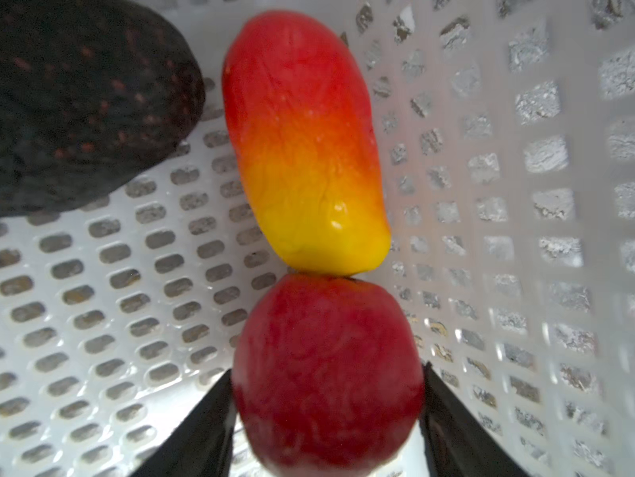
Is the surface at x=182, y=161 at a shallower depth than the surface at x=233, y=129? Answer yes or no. No
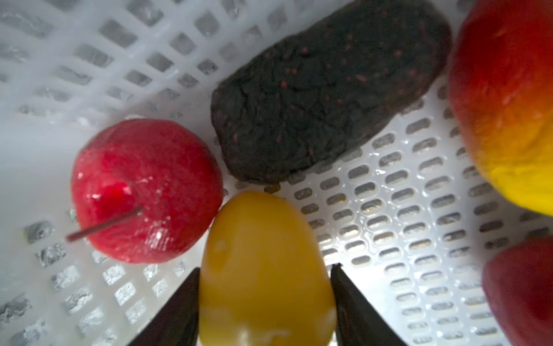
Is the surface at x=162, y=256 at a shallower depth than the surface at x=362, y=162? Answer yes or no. Yes
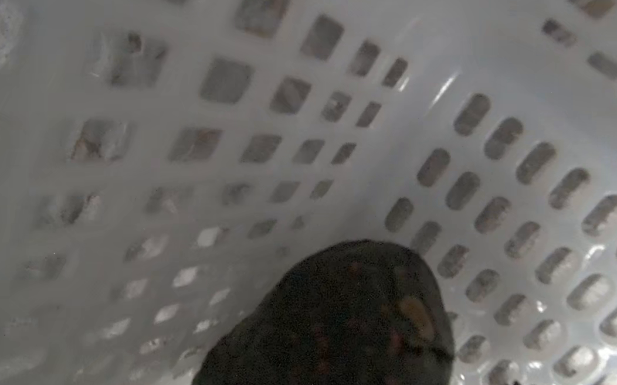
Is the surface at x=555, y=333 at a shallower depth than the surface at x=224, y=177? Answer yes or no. No
